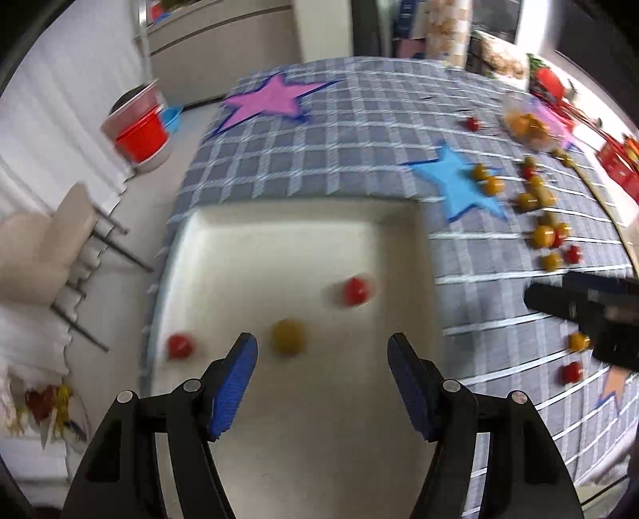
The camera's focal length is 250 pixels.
the surface at column 454, row 260 observed depth: 19.1 cm.
the surface at column 209, row 145 observed depth: 28.8 cm.
the surface at column 324, row 333 observed depth: 17.6 cm.
the surface at column 236, row 232 observed depth: 22.1 cm.
the surface at column 280, row 396 observed depth: 15.9 cm.
the surface at column 378, row 389 observed depth: 15.6 cm.
